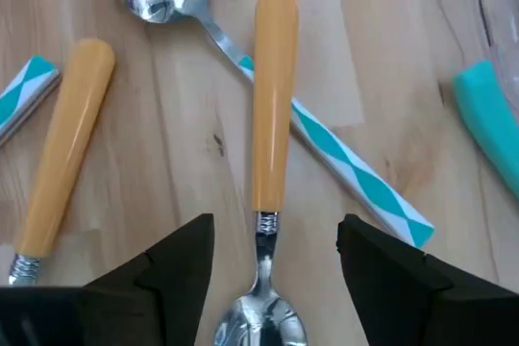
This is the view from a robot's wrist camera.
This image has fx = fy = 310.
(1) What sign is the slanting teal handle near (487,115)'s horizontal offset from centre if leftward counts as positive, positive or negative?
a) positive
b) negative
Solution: b
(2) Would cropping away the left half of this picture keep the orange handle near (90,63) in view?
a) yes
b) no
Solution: b
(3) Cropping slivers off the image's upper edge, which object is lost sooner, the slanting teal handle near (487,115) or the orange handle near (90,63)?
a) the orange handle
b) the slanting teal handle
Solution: a
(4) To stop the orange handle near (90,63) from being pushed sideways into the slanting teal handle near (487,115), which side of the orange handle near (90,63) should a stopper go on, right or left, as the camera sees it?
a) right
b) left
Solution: a
